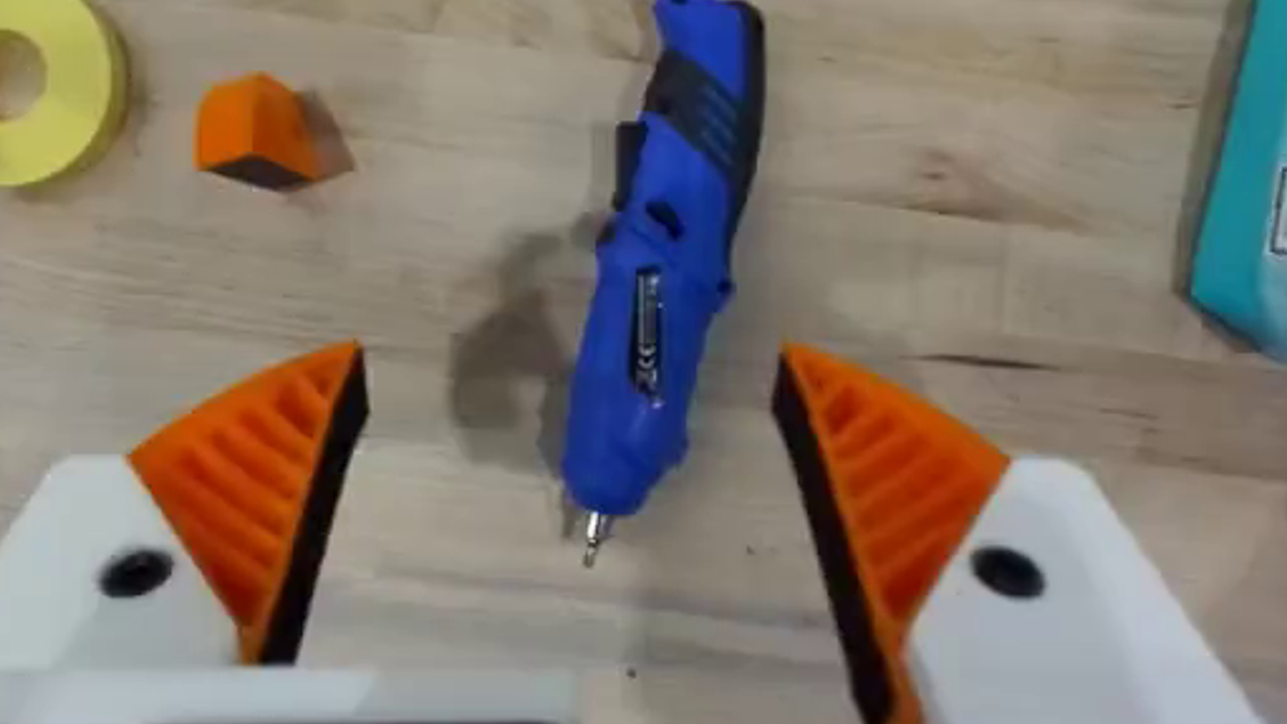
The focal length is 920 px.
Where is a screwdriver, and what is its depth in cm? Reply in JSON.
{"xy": [662, 271], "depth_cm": 34.6}
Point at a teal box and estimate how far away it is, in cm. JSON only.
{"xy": [1280, 147], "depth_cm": 35.1}
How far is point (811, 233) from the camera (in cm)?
38.7
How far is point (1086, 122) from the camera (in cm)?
38.5
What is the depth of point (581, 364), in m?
0.356
